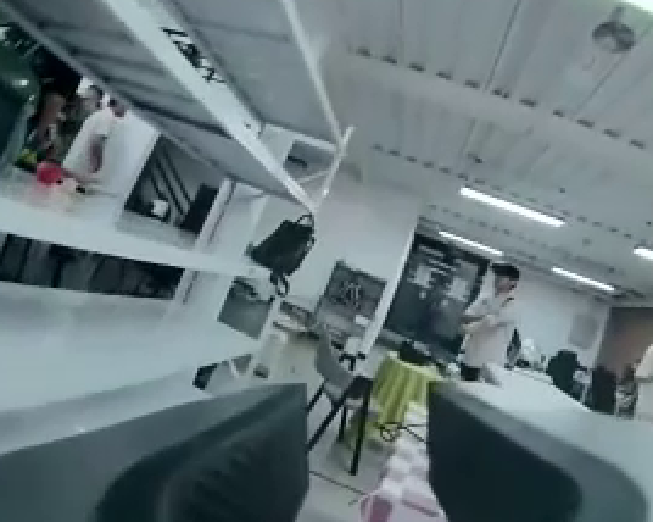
Compute the norm of the vector from the point at x=483, y=42 to the point at x=317, y=3. Answer in metres. Roughly 1.2 m.
Compute the norm of the vector from the point at x=378, y=69 to the point at x=522, y=93. Answer in metres. Roughly 1.2 m.
Compute the norm of the vector from the point at x=388, y=298 to the point at x=88, y=413. Answer in metres. Roughly 4.4 m.
What's the distance from my viewpoint to the point at x=317, y=3? Answer in metres. Roughly 2.1 m.
Quick one: depth of the point at x=388, y=298? Answer in metres. Roughly 5.4 m.
does the point at x=542, y=79 exceed 5 m in distance from the camera
Yes or no? No.
